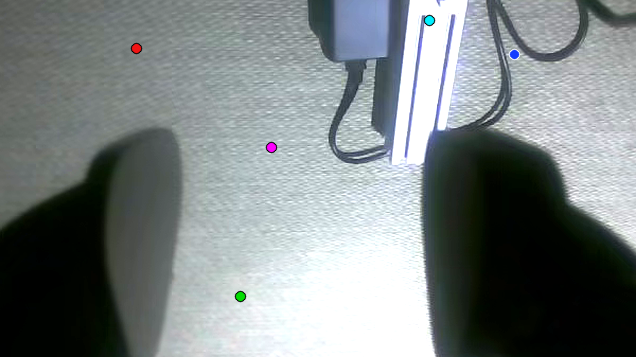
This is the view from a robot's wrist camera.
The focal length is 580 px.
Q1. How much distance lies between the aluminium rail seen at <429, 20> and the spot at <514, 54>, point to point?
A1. 15.2 cm

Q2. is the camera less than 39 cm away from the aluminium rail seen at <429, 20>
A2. No

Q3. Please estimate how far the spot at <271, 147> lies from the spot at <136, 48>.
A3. 19.5 cm

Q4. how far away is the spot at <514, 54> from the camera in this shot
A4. 66.4 cm

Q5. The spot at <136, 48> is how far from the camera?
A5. 62.7 cm

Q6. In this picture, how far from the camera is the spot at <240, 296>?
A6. 88.6 cm

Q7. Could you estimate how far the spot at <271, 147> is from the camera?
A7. 71.7 cm

